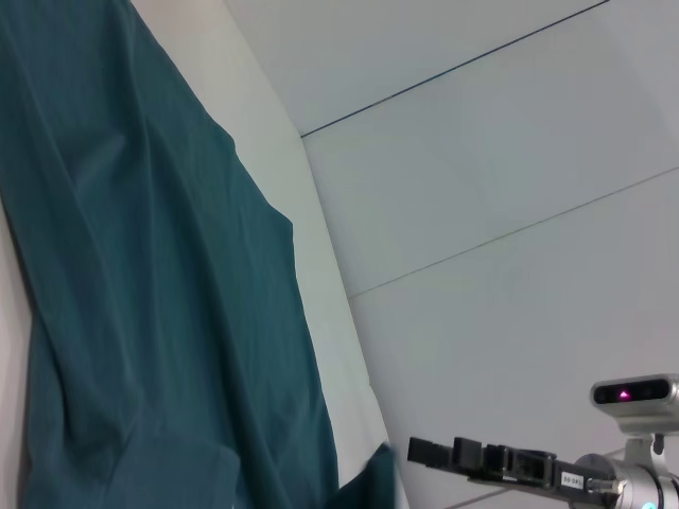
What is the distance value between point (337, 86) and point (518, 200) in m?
0.41

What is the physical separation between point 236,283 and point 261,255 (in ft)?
0.42

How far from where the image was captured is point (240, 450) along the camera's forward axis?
40.9 centimetres

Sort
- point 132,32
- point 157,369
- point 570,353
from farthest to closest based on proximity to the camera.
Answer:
1. point 570,353
2. point 132,32
3. point 157,369

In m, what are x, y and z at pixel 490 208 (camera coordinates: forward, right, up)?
(1.130, 0.275, 0.089)

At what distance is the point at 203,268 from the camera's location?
46.2cm

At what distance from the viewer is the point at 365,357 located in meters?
1.08

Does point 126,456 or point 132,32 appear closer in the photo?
point 126,456

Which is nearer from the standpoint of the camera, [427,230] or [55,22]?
[55,22]

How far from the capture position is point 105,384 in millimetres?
278

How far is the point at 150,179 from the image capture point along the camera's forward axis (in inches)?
17.00

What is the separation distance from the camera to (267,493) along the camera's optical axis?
40.0cm

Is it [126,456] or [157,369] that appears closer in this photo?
[126,456]

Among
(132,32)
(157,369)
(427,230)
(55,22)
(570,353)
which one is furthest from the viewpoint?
(427,230)

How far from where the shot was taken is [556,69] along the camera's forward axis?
121.2cm

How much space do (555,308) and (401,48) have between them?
0.55 m

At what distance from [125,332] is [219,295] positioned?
124mm

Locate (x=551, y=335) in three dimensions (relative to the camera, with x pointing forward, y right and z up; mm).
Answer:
(999, 335, -118)

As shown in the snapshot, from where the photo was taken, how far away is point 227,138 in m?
0.70

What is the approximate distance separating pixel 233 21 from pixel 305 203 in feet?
1.05

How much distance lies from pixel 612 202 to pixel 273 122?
57.1 centimetres

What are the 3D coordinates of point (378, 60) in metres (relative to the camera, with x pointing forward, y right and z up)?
(1.219, 0.085, 0.373)

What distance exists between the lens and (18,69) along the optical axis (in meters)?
0.34
